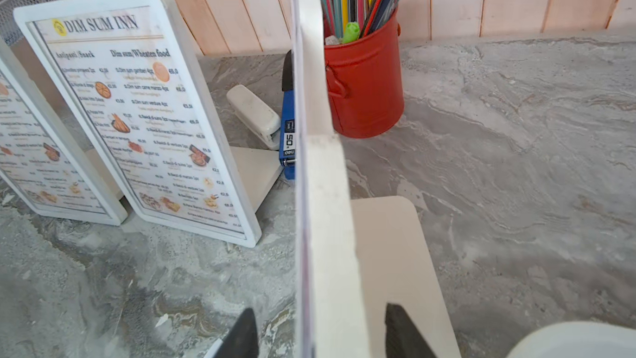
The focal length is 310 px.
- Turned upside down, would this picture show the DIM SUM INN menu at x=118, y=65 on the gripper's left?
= no
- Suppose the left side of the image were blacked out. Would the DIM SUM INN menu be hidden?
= yes
